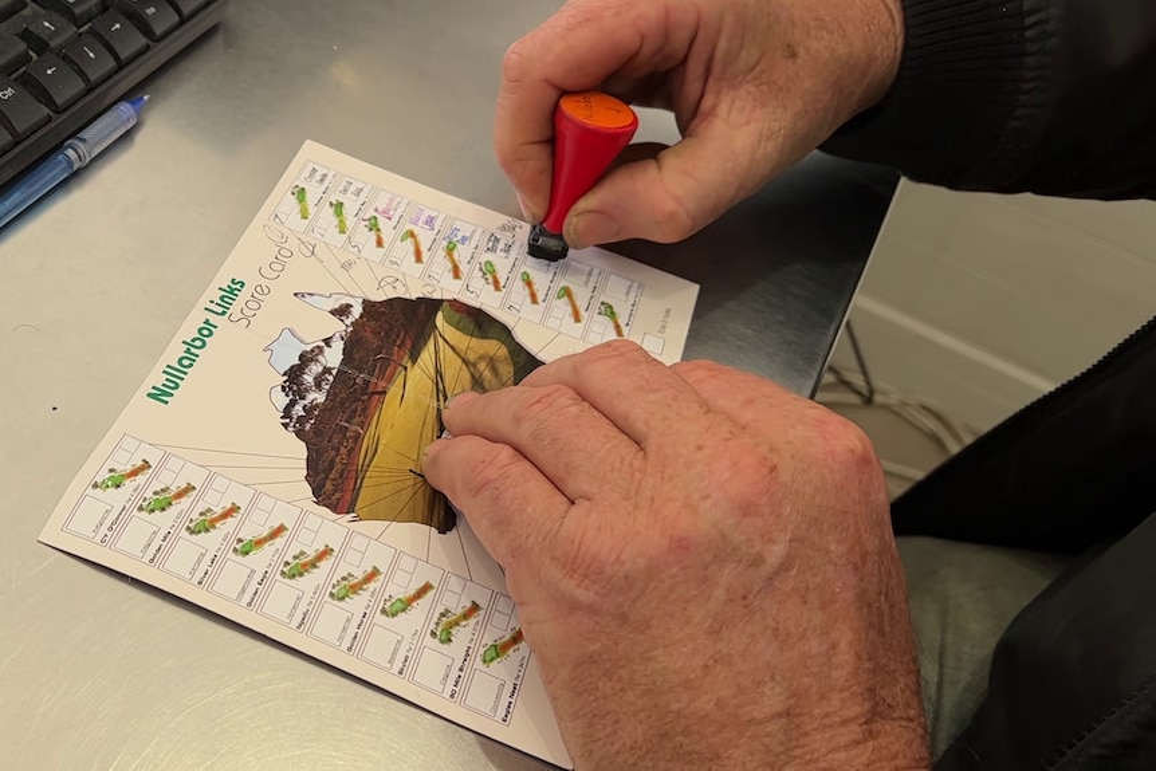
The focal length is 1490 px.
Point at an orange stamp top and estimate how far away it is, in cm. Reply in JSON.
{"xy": [598, 110], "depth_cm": 50.2}
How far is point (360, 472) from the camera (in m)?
0.483
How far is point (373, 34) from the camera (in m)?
0.586
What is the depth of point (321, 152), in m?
0.549
